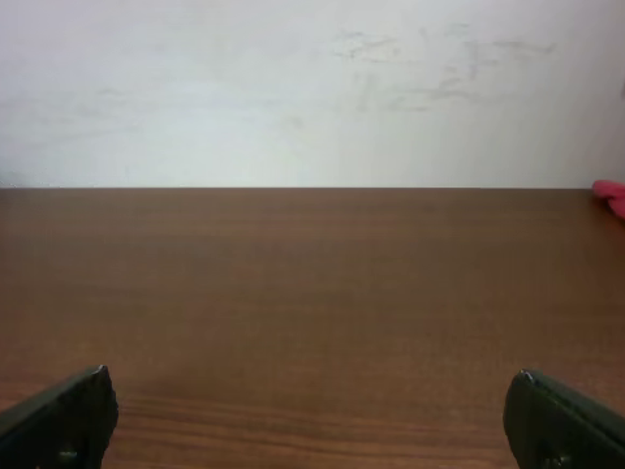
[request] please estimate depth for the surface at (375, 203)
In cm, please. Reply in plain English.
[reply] The surface at (375, 203) lies at roughly 58.1 cm from the camera.
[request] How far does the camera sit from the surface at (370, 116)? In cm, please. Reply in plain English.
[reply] Looking through the camera, the surface at (370, 116) is about 57.5 cm away.
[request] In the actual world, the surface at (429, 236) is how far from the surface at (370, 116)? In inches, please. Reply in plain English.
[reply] The actual distance between the surface at (429, 236) and the surface at (370, 116) is close to 7.5 in.
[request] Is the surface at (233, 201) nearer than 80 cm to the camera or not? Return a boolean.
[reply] True
